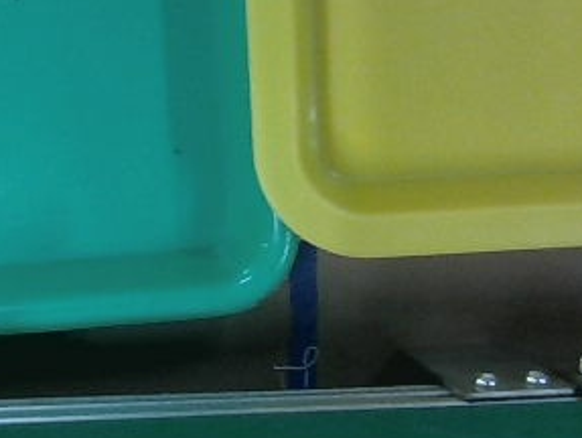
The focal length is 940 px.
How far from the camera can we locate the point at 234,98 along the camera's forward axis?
316 millimetres

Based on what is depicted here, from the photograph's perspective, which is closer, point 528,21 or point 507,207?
point 507,207

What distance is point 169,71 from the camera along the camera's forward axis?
1.064 ft

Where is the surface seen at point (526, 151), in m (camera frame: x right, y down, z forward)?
(0.079, -0.023, 0.341)

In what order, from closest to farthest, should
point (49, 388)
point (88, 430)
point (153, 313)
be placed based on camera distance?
point (88, 430) → point (153, 313) → point (49, 388)

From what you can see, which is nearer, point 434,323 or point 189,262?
point 189,262

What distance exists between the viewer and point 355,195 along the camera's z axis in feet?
1.05

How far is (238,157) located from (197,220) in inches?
1.08

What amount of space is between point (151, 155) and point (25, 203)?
0.154 feet

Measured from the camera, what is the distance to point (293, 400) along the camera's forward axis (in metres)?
0.28

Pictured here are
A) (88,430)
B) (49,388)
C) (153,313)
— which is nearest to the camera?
(88,430)

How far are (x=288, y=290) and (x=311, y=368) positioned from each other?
0.03 meters

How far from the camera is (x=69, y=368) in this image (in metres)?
0.33

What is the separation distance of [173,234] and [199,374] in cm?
5.1

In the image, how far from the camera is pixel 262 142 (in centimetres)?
30.2

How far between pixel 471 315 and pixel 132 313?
12.1 centimetres

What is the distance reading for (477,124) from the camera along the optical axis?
0.34 meters

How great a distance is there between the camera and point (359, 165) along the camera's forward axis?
1.095 ft

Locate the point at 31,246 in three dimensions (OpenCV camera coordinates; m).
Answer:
(-0.090, 0.009, 0.323)

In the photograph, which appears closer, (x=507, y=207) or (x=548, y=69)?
(x=507, y=207)

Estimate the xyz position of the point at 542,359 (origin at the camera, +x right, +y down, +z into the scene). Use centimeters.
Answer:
(8.9, 5.1, 34.9)

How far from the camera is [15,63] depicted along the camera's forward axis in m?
0.32

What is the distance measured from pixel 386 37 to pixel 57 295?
0.14 m
